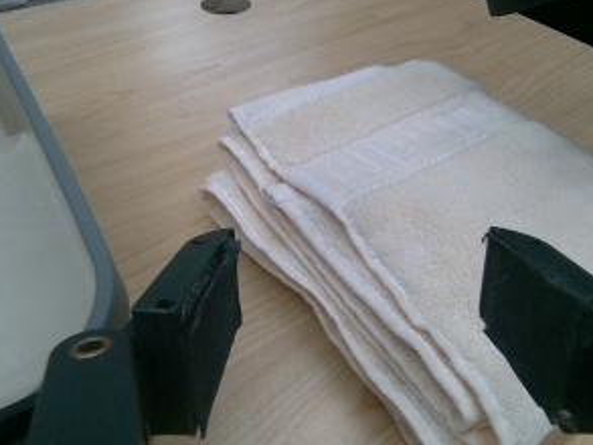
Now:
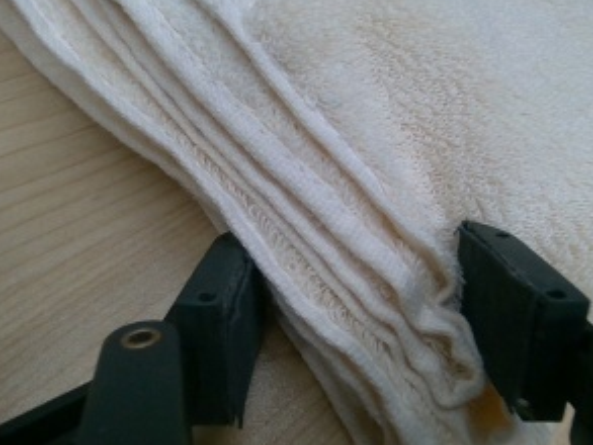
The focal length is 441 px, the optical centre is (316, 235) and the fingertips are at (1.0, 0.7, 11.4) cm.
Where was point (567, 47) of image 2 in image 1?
[541, 216]
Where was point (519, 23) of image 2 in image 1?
[508, 203]
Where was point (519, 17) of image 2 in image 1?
[509, 198]
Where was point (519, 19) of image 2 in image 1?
[509, 200]
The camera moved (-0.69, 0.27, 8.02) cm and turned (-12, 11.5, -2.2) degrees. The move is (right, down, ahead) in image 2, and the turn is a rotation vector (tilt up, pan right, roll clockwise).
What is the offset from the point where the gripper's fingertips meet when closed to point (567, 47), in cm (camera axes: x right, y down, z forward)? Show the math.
Match in image 1: (541, 216)
Lens distortion: small
Corrected for the turn = (541, 216) rotated by (12, -11.5, 2.2) degrees = (445, 133)
Disparity in x = 445 − 567 = -122 px
Pixels from centre = 445 − 316 = 129 px
Depth = (focal length × move right − pixels from centre × move ahead) ÷ disparity = (441 × (-0.69) − 129 × 8.02) ÷ (-122) = (-304.29 − 1034.58) ÷ (-122) = -1338.87 ÷ (-122) = 11.0 cm
Right of the camera = (x − centre x) × depth ÷ focal length = (567 − 316) × 11.0 ÷ 441 = 6.3 cm
Down from the camera = (y − centre y) × depth ÷ focal length = (47 − 235) × 11.0 ÷ 441 = -4.7 cm
Offset = (right, down, depth) − fingertips = (6.3, -4.7, 11.0) − (1.0, 0.7, 11.4) = (5.3, -5.4, -0.4) cm
Between the fingers? no
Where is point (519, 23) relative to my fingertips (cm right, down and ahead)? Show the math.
Match in image 1: (508, 203)
Lens distortion: small
Corrected for the turn = (508, 203) rotated by (12, -11.5, 2.2) degrees = (417, 118)
Disparity in x = 417 − 519 = -102 px
Pixels from centre = 417 − 316 = 101 px
Depth = (focal length × move right − pixels from centre × move ahead) ÷ disparity = (441 × (-0.69) − 101 × 8.02) ÷ (-102) = (-304.29 − 810.02) ÷ (-102) = -1114.31 ÷ (-102) = 10.9 cm
Right of the camera = (x − centre x) × depth ÷ focal length = (519 − 316) × 10.9 ÷ 441 = 5.0 cm
Down from the camera = (y − centre y) × depth ÷ focal length = (23 − 235) × 10.9 ÷ 441 = -5.2 cm
Offset = (right, down, depth) − fingertips = (5.0, -5.2, 10.9) − (1.0, 0.7, 11.4) = (4.0, -5.9, -0.5) cm
Between the fingers? no
